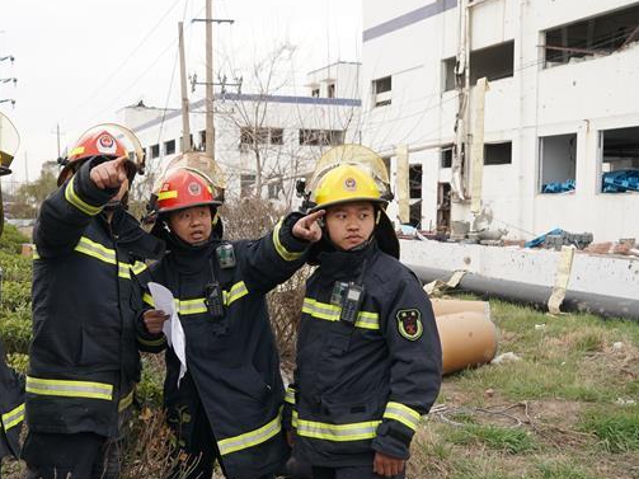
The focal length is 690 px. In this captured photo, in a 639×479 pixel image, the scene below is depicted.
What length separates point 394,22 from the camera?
82.9 ft

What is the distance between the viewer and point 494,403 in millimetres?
6245

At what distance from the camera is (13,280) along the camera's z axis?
291 inches

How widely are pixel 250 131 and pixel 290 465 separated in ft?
14.1

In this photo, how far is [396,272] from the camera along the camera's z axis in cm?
280

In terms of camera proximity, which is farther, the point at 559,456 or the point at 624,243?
the point at 624,243

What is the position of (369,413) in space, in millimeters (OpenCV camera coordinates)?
(182, 664, 2659)

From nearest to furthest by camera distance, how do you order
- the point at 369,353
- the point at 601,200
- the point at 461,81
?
1. the point at 369,353
2. the point at 601,200
3. the point at 461,81

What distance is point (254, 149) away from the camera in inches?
286

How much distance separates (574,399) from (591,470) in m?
1.62

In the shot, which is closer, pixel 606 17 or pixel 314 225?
pixel 314 225

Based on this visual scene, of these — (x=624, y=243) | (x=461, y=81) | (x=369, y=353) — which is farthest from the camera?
(x=461, y=81)

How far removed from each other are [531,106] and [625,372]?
14637mm

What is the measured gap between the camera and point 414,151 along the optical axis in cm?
2393

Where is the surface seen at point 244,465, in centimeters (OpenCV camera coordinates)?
(-31, 91, 275)

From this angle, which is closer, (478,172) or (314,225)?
(314,225)

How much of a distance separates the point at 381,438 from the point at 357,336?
1.37 feet

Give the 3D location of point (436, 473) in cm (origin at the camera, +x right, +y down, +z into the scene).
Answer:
(72, 147, 444)

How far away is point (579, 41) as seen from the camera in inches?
857

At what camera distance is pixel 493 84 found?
21783 mm

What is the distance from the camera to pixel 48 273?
2616mm

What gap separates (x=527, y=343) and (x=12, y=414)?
6.95 m

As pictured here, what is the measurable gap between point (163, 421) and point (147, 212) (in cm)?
95
